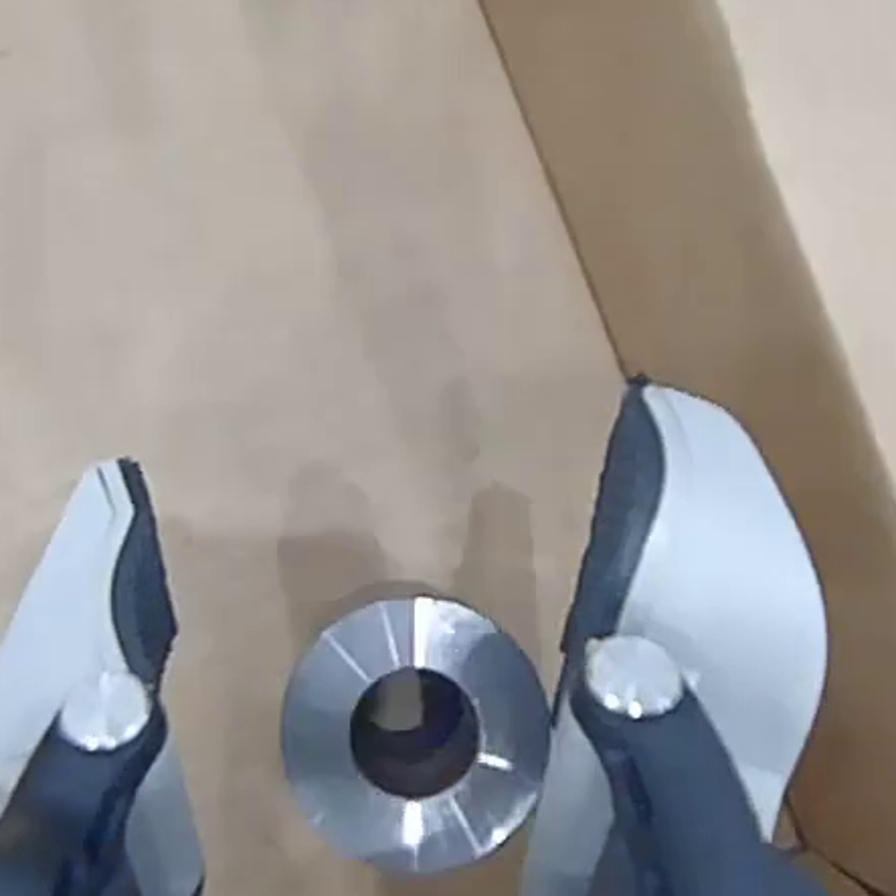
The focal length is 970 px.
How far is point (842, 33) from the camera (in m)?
0.132
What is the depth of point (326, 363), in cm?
18.6
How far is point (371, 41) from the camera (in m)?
0.189
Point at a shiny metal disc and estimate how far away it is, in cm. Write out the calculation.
Position in the image: (415, 714)
Endpoints: (415, 595), (415, 874)
Size in the image = 874 - 595 = 279 px
Physical size: about 3.8 cm
Distance = focal length * physical size / size in the image = 970 * 3.8 / 279 = 13.2 cm
